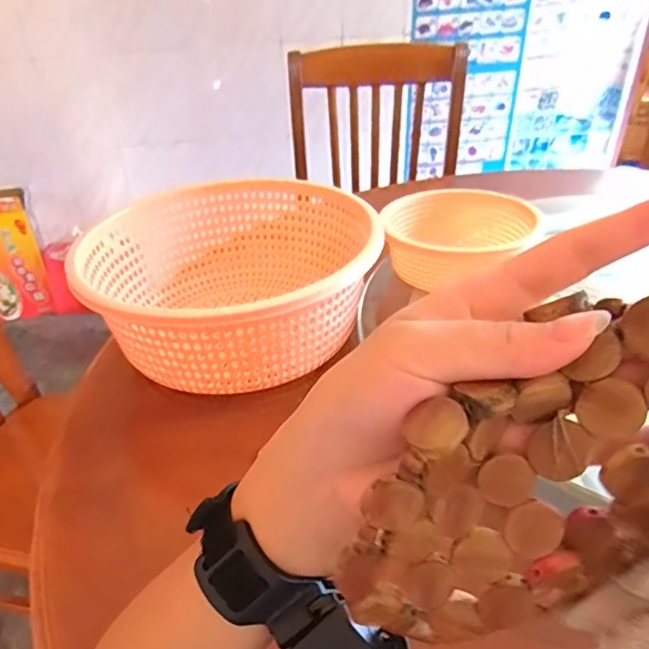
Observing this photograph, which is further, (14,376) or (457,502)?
(14,376)

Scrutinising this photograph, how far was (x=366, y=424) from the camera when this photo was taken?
0.180 m

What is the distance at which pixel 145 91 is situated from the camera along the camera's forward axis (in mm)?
2154

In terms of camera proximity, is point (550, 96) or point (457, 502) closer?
point (457, 502)

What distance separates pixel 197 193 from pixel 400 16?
161.6cm

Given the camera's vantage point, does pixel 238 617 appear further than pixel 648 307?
Yes

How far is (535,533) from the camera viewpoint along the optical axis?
0.578ft

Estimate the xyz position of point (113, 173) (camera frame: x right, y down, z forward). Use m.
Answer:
(-0.785, -0.542, 2.233)

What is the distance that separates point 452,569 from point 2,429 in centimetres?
111.9

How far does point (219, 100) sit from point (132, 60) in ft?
1.015

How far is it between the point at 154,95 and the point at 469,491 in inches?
88.33

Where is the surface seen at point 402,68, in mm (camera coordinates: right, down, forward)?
(173, -566, 1424)

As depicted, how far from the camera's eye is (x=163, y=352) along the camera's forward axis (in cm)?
53.4

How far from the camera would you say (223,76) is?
85.95 inches

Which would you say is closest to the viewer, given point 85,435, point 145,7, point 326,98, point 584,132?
point 85,435

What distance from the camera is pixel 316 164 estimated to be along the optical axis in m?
1.523

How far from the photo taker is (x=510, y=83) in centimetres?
220.4

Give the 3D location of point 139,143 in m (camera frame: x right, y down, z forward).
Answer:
(-0.675, -0.638, 2.202)

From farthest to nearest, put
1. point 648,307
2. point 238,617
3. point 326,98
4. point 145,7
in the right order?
1. point 145,7
2. point 326,98
3. point 238,617
4. point 648,307

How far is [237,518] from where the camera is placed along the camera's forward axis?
0.230 metres

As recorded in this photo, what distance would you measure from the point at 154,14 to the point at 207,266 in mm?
1629

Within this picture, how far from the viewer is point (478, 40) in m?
2.106

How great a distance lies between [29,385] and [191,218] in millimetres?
689
